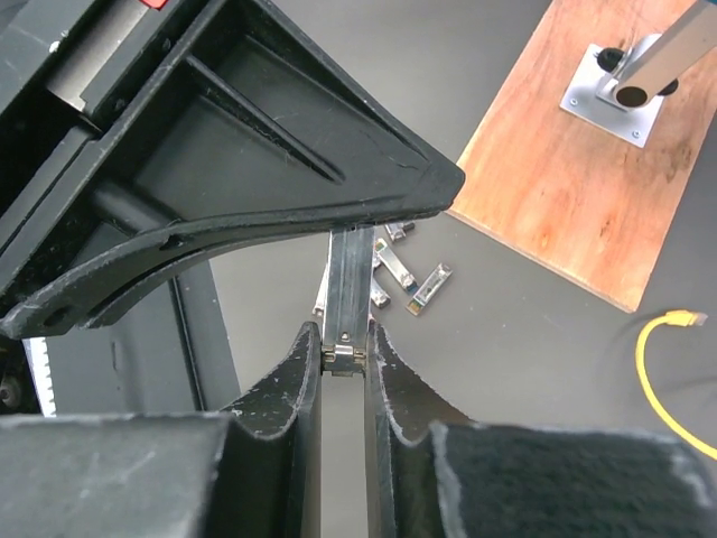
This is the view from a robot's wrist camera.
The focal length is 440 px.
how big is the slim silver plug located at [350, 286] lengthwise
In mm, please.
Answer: 43 millimeters.
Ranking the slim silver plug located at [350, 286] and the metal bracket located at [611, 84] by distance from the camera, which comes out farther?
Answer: The metal bracket.
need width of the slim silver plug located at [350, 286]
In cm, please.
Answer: 1.3 centimeters.
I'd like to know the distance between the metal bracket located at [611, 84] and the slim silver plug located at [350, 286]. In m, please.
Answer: 0.469 meters.
